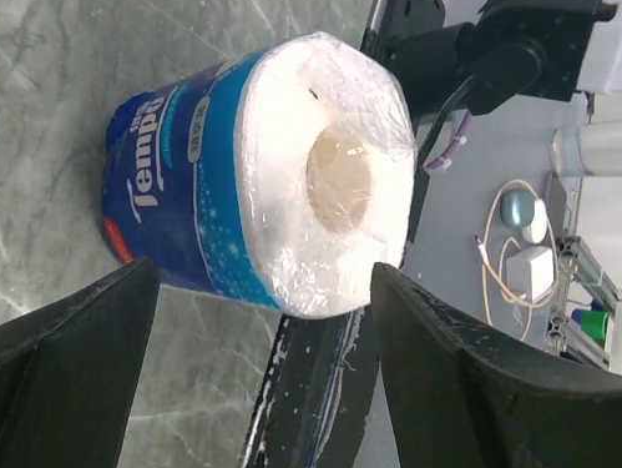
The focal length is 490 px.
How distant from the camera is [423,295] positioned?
0.360 ft

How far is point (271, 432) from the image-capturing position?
31.7 cm

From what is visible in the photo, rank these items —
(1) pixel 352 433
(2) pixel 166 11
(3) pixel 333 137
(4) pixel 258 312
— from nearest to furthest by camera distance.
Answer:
1. (3) pixel 333 137
2. (2) pixel 166 11
3. (4) pixel 258 312
4. (1) pixel 352 433

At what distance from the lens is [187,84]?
19.4cm

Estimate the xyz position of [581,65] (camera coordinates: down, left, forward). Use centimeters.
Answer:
(-9.9, -15.8, 28.9)

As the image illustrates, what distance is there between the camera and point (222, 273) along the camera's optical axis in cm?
17.8

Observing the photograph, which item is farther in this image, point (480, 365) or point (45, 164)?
point (45, 164)

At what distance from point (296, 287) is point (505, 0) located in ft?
0.769

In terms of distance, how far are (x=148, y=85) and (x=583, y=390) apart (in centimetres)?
24.7

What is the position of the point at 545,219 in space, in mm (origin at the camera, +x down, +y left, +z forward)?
(-19, -286, 611)

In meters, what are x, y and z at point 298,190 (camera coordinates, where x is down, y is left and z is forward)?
(-0.015, 0.005, 0.170)

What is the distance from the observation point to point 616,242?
6.507 feet

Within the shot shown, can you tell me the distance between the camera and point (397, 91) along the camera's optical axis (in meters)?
0.211

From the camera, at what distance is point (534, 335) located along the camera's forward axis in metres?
0.649

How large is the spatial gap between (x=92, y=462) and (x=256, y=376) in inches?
8.16

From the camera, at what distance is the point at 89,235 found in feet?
0.741

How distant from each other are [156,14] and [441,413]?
245 millimetres

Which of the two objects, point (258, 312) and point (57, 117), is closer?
point (57, 117)

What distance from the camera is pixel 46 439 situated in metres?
0.085

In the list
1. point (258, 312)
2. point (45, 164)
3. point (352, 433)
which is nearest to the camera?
point (45, 164)

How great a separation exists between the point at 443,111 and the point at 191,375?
233mm

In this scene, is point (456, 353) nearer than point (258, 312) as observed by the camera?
Yes

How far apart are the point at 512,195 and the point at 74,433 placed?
1.798 feet
